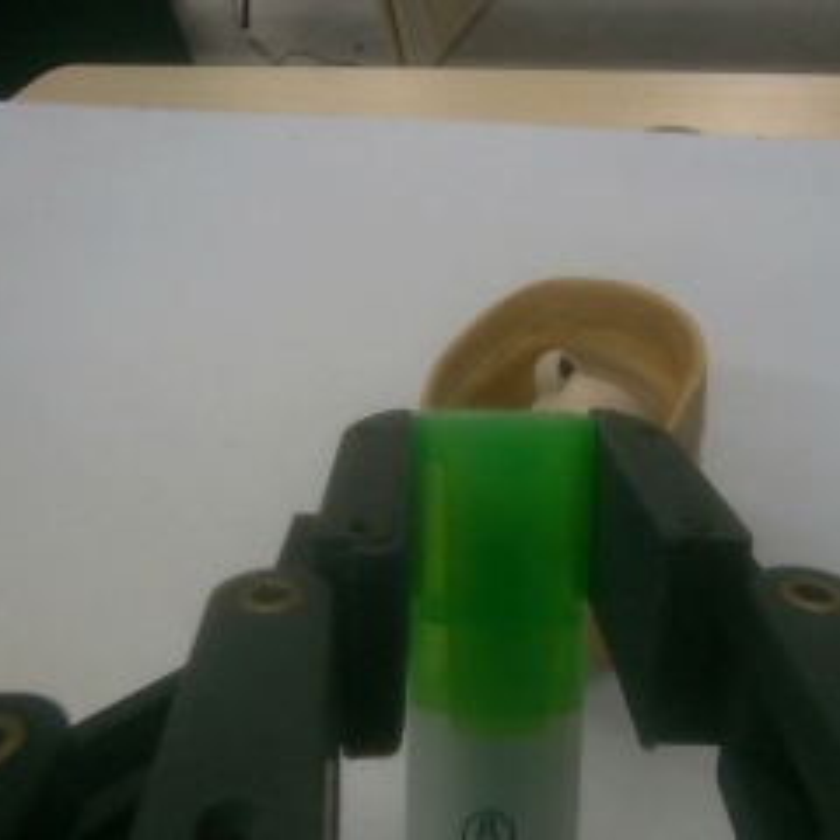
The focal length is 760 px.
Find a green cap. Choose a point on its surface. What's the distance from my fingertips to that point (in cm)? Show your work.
Where the fingertips would meet: pixel (493, 464), depth ≈ 11.2 cm
Green cap: pixel (502, 463), depth ≈ 9.1 cm
Forward = object depth − fingertip depth = 9.1 − 11.2 = -2.1 cm
Right of the fingertips ≈ -0.1 cm
Down from the fingertips ≈ -0.1 cm
Total distance = √(forward² + right² + down²) = √((-2.1)² + (-0.1)² + (-0.1)²) = 2.1 cm
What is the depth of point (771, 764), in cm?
6.5
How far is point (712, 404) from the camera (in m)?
0.272
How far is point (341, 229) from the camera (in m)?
0.389
